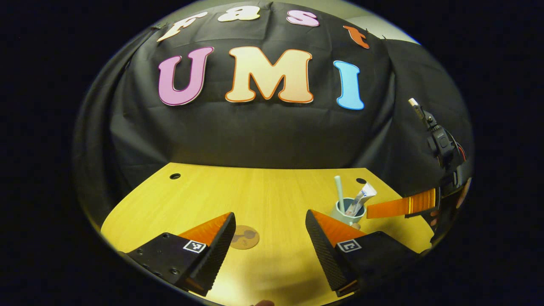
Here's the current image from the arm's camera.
Give me the range from the camera to the spot at (369, 151). Use inches. No need to be exact.

Approx. 24 inches

Let me know the depth of the coaster @ (245, 237). Use inches. No need to be exact.

Approx. 10 inches

Could you estimate how far the spot at (207, 65) is from the camera (inches)? No need to be exact.

Approx. 15 inches

